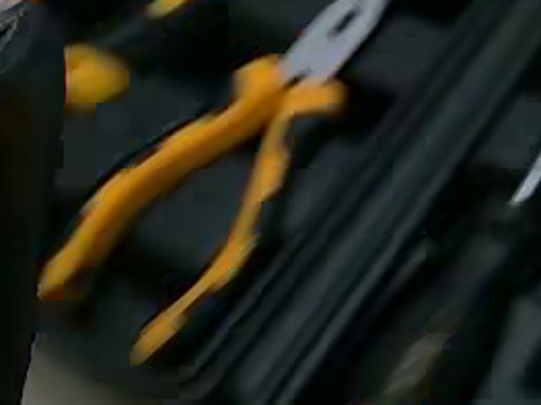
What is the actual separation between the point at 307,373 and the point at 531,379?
0.051 meters

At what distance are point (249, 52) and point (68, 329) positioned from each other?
110 millimetres

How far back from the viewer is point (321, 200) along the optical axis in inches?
8.58

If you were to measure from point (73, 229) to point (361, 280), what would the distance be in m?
0.084

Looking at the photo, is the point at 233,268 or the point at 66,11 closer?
the point at 233,268

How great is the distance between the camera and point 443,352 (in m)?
0.190

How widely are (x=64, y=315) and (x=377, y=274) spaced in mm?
85

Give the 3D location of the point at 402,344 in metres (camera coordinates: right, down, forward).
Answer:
(0.031, 0.033, 0.198)

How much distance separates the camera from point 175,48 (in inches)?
10.73

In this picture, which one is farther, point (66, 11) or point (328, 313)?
point (66, 11)

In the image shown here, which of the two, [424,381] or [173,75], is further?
[173,75]

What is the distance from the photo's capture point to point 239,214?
0.746 ft

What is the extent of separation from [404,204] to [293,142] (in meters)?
0.040

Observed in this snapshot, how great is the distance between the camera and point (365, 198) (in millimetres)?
216

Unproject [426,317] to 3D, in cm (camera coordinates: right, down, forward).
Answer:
(3.8, 2.8, 20.2)

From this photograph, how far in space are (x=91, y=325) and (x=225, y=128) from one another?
0.220 ft

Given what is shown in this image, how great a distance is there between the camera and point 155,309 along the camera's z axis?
218 mm

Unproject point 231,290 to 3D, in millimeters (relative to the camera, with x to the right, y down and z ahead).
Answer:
(-10, 22, 211)

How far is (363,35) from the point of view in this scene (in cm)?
25.8

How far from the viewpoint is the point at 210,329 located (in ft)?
0.677

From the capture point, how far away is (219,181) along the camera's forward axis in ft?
0.785
